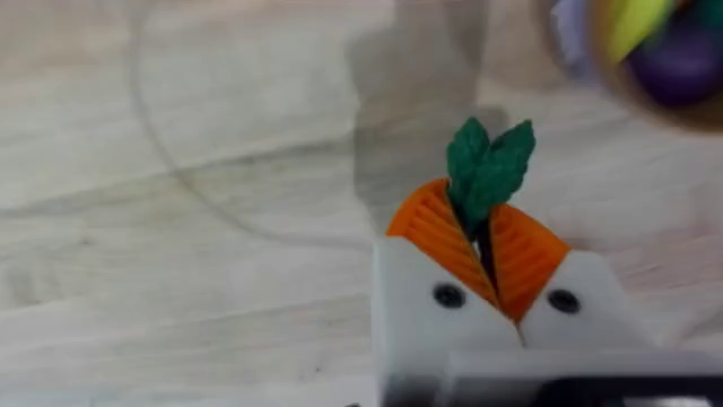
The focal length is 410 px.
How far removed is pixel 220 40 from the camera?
11.63 inches

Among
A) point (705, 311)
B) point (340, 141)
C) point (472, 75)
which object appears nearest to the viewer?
point (472, 75)

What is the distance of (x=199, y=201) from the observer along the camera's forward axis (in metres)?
0.342

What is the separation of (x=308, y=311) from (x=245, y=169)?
13.4cm

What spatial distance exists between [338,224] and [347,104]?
9.5 centimetres

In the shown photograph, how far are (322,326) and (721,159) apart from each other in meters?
0.334

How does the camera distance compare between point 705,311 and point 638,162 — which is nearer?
point 638,162

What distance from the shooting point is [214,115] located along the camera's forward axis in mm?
317

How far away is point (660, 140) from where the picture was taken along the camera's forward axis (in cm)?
29.8

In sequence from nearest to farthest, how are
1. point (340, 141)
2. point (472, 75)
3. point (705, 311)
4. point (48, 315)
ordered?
point (472, 75) < point (340, 141) < point (705, 311) < point (48, 315)

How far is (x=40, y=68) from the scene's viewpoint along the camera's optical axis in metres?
0.311

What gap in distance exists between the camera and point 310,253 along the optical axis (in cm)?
34.5

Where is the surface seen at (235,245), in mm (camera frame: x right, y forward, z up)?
(-104, 350, -32)

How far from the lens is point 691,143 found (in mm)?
297

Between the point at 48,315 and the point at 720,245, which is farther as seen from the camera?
the point at 48,315

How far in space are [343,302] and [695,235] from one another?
0.932 feet

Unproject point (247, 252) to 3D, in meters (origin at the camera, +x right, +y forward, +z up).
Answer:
(-0.094, 0.350, -0.038)

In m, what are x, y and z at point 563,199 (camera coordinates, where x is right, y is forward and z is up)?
(0.158, 0.317, 0.006)

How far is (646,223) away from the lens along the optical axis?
0.319 metres

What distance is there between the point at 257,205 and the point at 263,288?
0.248 ft

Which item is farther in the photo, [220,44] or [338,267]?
[338,267]

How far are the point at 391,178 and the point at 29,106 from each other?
0.949ft

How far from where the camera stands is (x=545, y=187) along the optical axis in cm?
31.4
